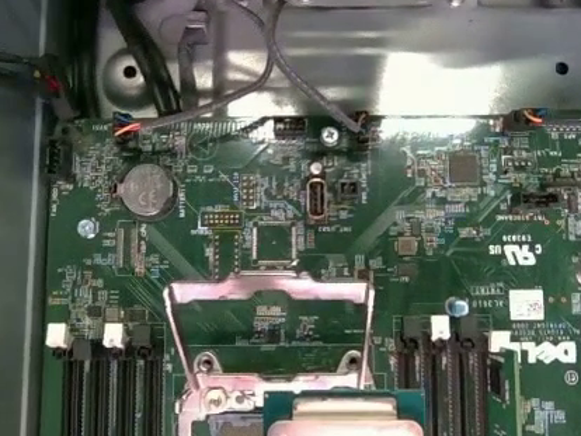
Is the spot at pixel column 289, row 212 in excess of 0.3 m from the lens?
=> No
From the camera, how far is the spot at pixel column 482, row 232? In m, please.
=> 0.212
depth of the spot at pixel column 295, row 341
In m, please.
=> 0.209
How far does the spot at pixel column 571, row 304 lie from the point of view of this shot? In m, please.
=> 0.207
